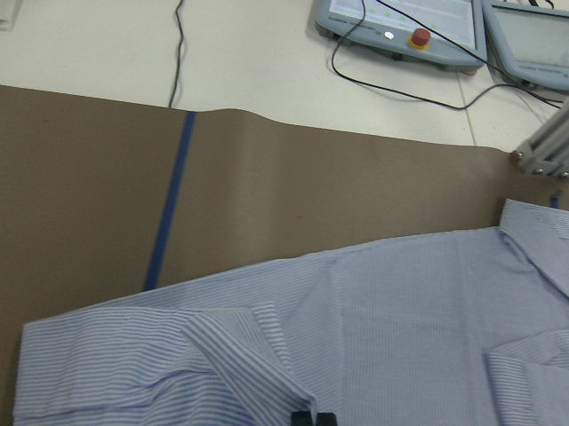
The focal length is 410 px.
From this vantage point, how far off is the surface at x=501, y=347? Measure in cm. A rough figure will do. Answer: 35 cm
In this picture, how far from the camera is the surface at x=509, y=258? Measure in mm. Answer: 398 mm
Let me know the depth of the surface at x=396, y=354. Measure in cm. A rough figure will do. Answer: 34 cm
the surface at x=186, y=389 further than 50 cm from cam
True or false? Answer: false
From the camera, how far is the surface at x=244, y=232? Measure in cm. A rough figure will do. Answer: 37 cm
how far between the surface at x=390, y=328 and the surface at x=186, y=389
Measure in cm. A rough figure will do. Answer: 17 cm
